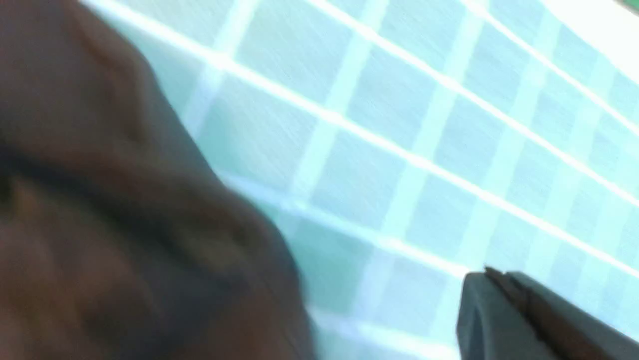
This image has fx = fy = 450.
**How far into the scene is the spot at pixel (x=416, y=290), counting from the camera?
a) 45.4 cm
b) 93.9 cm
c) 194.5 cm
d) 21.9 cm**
d) 21.9 cm

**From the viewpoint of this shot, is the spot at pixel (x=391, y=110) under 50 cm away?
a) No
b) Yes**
b) Yes

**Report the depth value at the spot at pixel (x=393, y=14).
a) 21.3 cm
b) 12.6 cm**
a) 21.3 cm

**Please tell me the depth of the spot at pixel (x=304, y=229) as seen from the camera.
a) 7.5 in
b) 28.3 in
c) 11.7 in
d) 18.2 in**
a) 7.5 in

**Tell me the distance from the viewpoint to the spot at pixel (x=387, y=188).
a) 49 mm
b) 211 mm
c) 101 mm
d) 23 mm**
b) 211 mm

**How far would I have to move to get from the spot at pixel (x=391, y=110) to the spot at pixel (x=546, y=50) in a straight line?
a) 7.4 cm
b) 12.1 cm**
b) 12.1 cm

